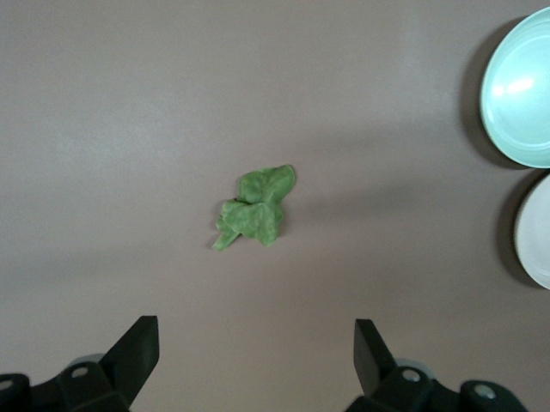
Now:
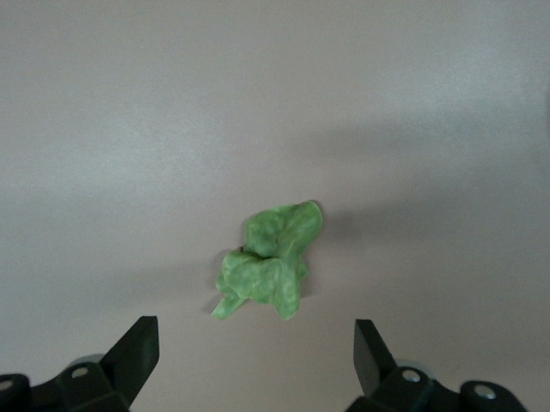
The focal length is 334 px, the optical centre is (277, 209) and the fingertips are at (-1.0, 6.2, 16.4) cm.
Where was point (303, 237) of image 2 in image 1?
[280, 189]
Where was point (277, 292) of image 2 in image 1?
[261, 228]
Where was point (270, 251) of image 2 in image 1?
[256, 198]
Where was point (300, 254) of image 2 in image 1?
[278, 204]
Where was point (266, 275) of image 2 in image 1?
[253, 215]
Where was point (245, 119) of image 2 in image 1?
[240, 104]
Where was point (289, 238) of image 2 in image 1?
[270, 188]
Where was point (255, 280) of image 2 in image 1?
[246, 219]
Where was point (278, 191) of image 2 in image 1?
[263, 157]
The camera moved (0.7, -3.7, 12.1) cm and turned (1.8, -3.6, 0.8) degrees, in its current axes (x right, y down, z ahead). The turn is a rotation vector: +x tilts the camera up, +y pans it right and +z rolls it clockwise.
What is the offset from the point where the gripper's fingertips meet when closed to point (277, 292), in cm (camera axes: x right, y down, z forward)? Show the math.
In image 1: (261, 228)
Lens distortion: small
With the camera's turn undone = (261, 228) rotated by (-1.8, 3.6, -0.8) degrees = (282, 239)
Parallax in y = 239 - 292 = -53 px
Pixels from centre = 239 - 209 = 30 px
Depth = (focal length * move down - pixels from centre * move ahead) / parallax = (334 * (-3.7) - 30 * 12.1) / (-53) = (-1235.8 - 363) / (-53) = -1598.8 / (-53) = 30.2 cm
Right of the camera = (x - centre x) * depth / focal length = (277 - 277) * 30.2 / 334 = 0.0 cm
Down from the camera = (y - centre y) * depth / focal length = (292 - 209) * 30.2 / 334 = 7.5 cm
From the fingertips = (right, down, depth) - fingertips = (0.0, 7.5, 30.2) - (-1.0, 6.2, 16.4) = (1.0, 1.3, 13.8) cm
If I closed now, would that point be between the fingertips? no
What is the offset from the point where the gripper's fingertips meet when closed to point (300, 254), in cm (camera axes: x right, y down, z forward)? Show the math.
In image 1: (278, 204)
Lens distortion: small
With the camera's turn undone = (278, 204) rotated by (-1.8, 3.6, -0.8) degrees = (299, 214)
Parallax in y = 214 - 254 = -40 px
Pixels from centre = 214 - 209 = 5 px
Depth = (focal length * move down - pixels from centre * move ahead) / parallax = (334 * (-3.7) - 5 * 12.1) / (-40) = (-1235.8 - 60.5) / (-40) = -1296.3 / (-40) = 32.4 cm
Right of the camera = (x - centre x) * depth / focal length = (300 - 277) * 32.4 / 334 = 2.2 cm
Down from the camera = (y - centre y) * depth / focal length = (254 - 209) * 32.4 / 334 = 4.4 cm
From the fingertips = (right, down, depth) - fingertips = (2.2, 4.4, 32.4) - (-1.0, 6.2, 16.4) = (3.2, -1.8, 16.0) cm
If I closed now, would that point be between the fingertips? no
